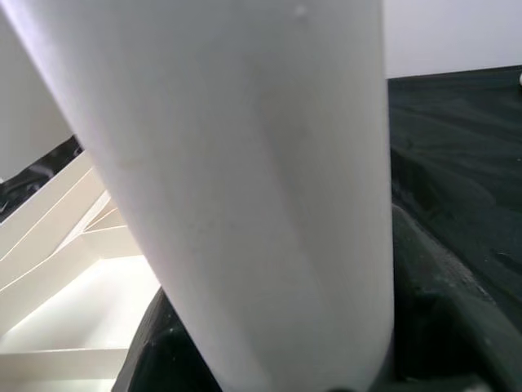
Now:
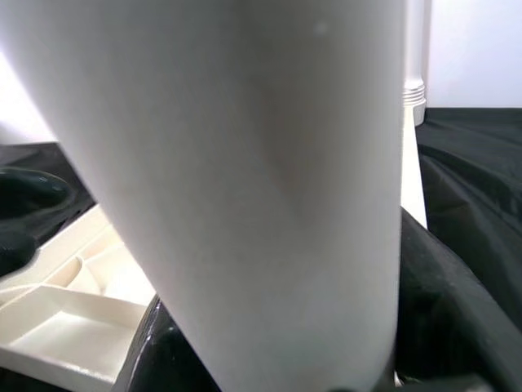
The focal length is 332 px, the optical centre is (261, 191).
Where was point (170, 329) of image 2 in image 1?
on the gripper
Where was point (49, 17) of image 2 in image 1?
out of view
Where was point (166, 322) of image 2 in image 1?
on the gripper
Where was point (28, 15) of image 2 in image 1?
out of view
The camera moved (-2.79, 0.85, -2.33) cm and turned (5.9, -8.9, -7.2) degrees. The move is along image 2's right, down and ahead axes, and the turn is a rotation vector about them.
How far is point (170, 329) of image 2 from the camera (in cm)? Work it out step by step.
Match in image 1: it moves with the camera, so can't triangulate
Estimated depth ≈ 6.2 cm
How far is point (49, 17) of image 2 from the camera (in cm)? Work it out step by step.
Match in image 1: out of view, so can't triangulate
Estimated depth ≈ 3.7 cm
